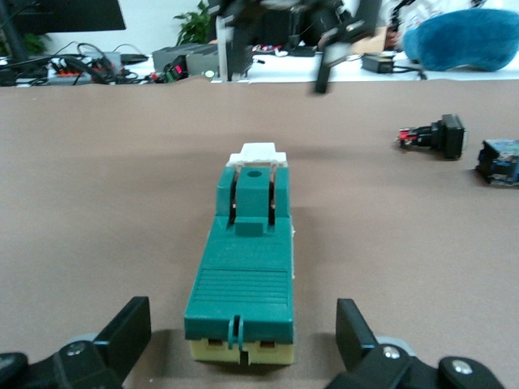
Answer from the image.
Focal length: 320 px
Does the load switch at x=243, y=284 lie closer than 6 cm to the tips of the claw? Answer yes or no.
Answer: Yes.
